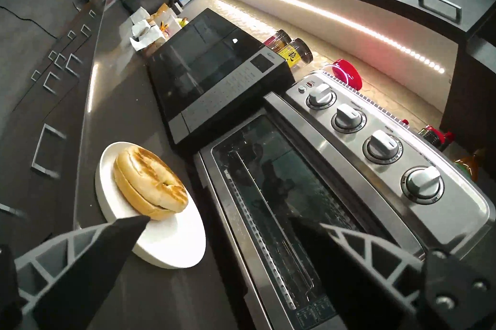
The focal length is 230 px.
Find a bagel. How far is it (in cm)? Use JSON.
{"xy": [146, 182], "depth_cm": 25.1}
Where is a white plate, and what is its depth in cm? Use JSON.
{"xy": [172, 243], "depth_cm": 26.7}
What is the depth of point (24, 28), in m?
1.759
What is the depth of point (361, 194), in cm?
23.5
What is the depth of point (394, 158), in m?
0.272
